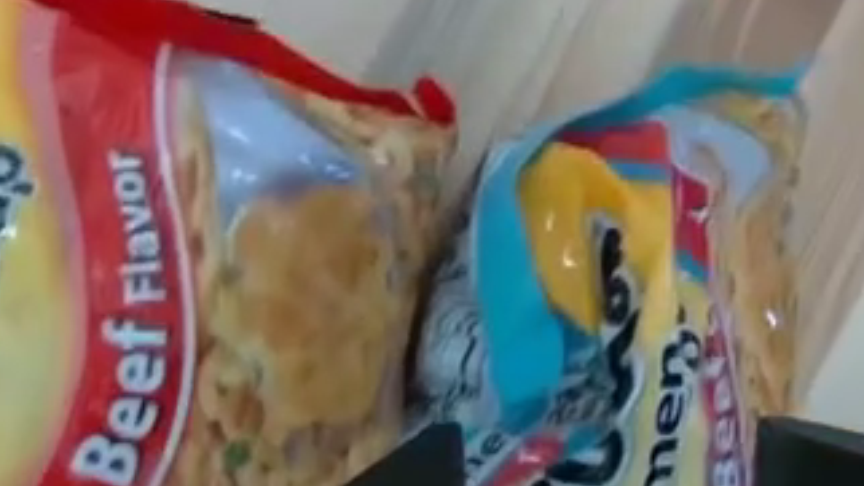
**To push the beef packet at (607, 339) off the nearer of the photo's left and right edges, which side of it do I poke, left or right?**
left

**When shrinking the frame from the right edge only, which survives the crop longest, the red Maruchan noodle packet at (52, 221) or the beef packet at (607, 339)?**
the red Maruchan noodle packet

